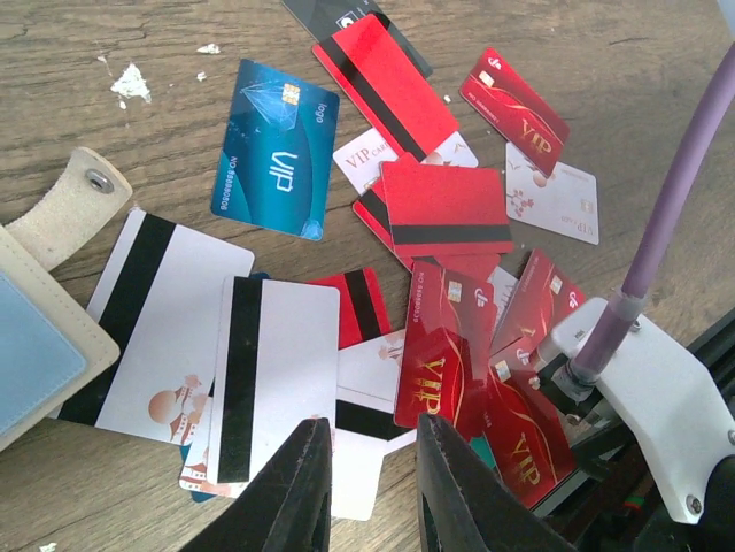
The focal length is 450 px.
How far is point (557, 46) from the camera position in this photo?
344 mm

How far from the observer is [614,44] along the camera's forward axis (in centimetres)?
38.2

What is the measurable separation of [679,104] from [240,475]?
18.66 inches

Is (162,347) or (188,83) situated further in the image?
(188,83)

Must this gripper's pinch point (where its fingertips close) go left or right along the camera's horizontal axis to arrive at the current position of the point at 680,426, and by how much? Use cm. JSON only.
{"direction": "right", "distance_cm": 11.2}

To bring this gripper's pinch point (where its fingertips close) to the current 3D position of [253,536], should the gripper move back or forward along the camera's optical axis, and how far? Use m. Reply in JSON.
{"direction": "back", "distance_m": 0.042}

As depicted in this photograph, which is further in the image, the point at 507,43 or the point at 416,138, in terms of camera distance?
the point at 507,43

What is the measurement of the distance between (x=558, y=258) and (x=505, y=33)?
0.165 meters

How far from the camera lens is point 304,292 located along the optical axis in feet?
0.694

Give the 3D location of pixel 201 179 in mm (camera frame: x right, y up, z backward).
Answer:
(-77, 45, -203)

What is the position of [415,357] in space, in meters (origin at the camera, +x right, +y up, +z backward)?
(0.022, -0.039, -0.229)

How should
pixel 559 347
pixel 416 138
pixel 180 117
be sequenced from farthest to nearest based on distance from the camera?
pixel 416 138
pixel 180 117
pixel 559 347

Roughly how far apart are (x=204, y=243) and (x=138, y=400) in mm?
69

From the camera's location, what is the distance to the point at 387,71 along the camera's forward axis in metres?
0.263

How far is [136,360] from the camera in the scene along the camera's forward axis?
0.578 ft

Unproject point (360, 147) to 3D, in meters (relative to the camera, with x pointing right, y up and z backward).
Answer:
(-0.007, 0.072, -0.244)

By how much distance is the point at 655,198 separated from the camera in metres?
0.362

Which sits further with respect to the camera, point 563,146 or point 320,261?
point 563,146

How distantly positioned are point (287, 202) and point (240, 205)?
0.023 m

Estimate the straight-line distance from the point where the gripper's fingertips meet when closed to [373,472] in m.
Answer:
0.127

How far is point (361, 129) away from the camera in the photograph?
0.811ft

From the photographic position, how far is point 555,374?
0.179 m

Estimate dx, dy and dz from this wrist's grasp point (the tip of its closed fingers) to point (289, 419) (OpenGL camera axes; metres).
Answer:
(-0.037, -0.026, -0.102)

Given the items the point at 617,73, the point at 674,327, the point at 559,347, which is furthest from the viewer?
the point at 617,73

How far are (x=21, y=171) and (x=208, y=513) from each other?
0.152 m

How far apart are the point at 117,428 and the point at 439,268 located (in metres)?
0.167

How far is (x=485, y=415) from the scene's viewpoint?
24.4 cm
